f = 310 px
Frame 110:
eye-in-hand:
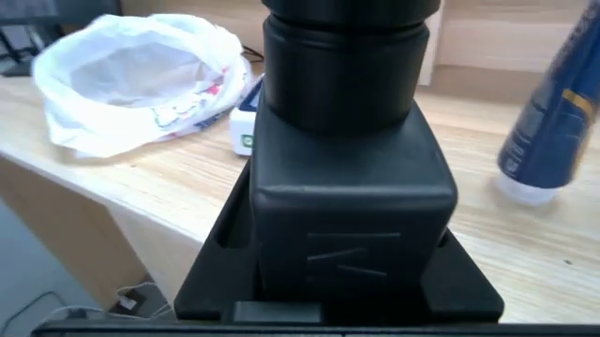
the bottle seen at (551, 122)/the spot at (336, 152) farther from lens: the bottle seen at (551, 122)
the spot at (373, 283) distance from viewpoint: 6.9 cm
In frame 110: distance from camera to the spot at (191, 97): 57.7 cm
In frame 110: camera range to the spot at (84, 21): 76.0 cm
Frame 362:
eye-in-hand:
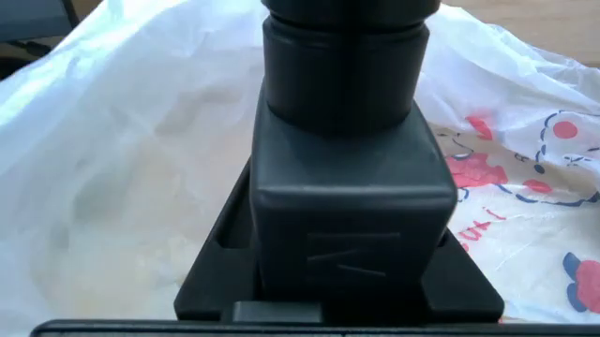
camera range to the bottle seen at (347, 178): 5.5 cm
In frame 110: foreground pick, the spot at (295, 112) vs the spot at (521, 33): the spot at (295, 112)
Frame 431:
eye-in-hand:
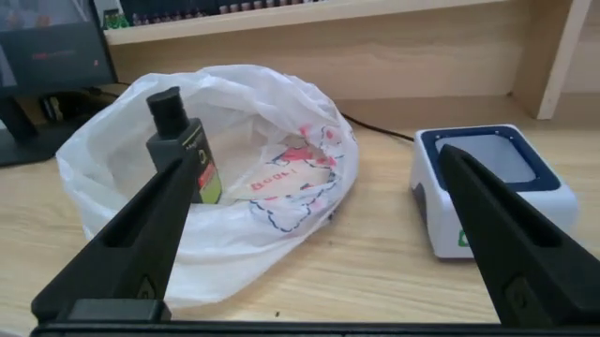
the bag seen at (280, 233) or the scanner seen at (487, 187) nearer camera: the scanner
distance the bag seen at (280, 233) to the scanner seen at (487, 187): 20.3 cm
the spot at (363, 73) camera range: 58.3 cm
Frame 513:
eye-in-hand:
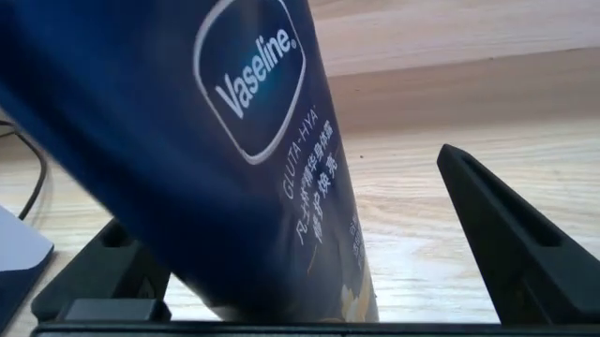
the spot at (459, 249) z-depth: 20.3 cm
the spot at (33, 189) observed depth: 35.7 cm
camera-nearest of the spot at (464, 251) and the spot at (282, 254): the spot at (282, 254)
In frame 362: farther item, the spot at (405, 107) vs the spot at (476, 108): the spot at (476, 108)
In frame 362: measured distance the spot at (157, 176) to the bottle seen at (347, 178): 10.7 cm
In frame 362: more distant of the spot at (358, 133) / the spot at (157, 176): the spot at (157, 176)
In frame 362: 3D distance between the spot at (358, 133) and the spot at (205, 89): 10.2 cm
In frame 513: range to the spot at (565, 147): 25.3 cm
